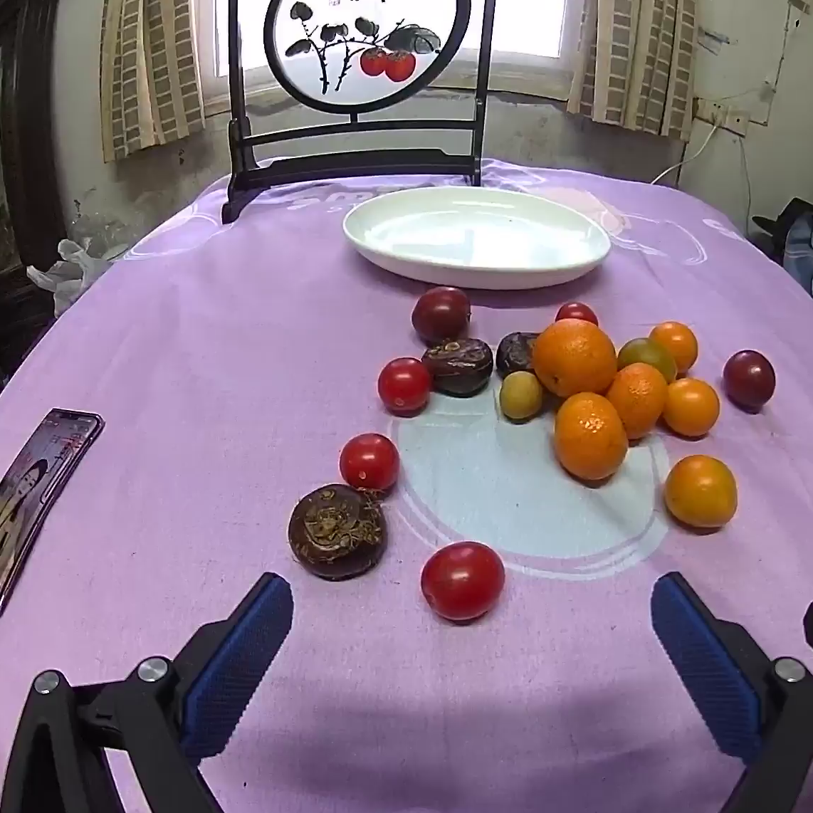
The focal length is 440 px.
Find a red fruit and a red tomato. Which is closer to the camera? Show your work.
Red fruit: pixel (368, 460), depth ≈ 19.4 cm
Red tomato: pixel (463, 577), depth ≈ 15.8 cm
Compare the depths: 15.8 < 19.4
Answer: red tomato
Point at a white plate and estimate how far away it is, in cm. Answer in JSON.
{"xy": [447, 235], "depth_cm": 41.3}
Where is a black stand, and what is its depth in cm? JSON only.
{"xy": [249, 178], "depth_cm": 49.1}
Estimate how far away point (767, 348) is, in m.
0.331
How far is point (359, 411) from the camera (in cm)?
24.6
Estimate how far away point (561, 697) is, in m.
0.150
